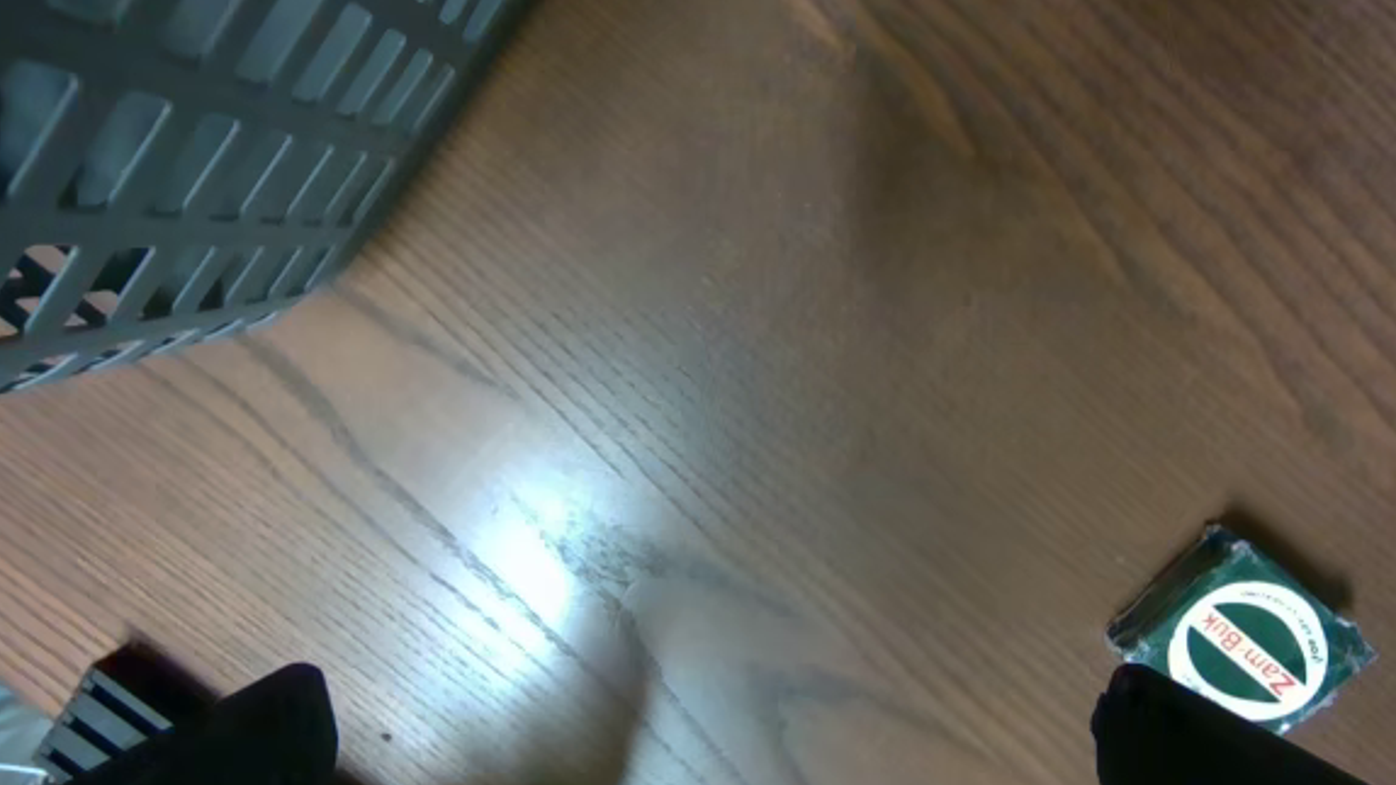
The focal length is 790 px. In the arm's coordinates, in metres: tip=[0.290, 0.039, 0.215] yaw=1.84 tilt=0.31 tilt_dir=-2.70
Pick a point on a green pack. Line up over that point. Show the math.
Green pack: at (1226, 625)
Going straight down, the gripper lands at: (733, 435)
Gap right in the image ≈ 0.185 m
Gap up in the image ≈ -0.063 m
Image right, in the arm's axes = (cos(yaw), sin(yaw)) = (cos(1.84), sin(1.84)) = (-0.266, 0.964)
Image up, in the arm's axes = (-sin(yaw), cos(yaw)) = (-0.964, -0.266)
Move = gap right × image right + gap up × image up = 0.185 × (-0.266, 0.964) + (-0.063) × (-0.964, -0.266) = (0.012, 0.195) m
Target = tip + move = (0.290, 0.039) + (0.012, 0.195) = (0.302, 0.234) m
Distance to move = √(0.012² + 0.195²) = 0.195 m
Lined up before moving (within 0.02 m)? 0.195 ≥ 0.02, so no
